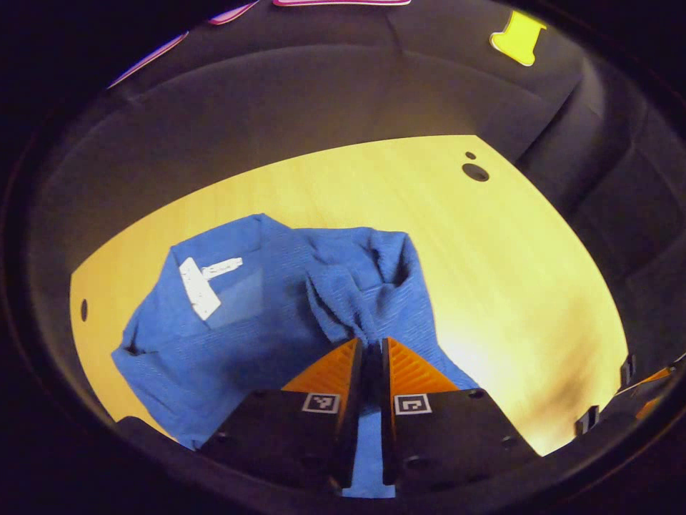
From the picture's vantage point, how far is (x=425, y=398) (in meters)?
0.07

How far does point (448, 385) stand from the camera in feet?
0.25

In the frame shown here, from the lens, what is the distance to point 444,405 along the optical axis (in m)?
0.06

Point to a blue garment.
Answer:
(260, 322)

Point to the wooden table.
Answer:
(503, 287)

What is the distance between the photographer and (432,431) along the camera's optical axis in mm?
47

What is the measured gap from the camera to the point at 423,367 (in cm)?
9.7

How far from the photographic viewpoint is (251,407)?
0.206 ft

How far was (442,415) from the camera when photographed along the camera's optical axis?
54mm

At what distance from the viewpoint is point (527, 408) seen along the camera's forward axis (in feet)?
0.49

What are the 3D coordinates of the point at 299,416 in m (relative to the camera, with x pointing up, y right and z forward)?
(-0.062, -0.018, 0.060)

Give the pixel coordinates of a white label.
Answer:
[199, 287]

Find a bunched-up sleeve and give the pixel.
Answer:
(351, 287)
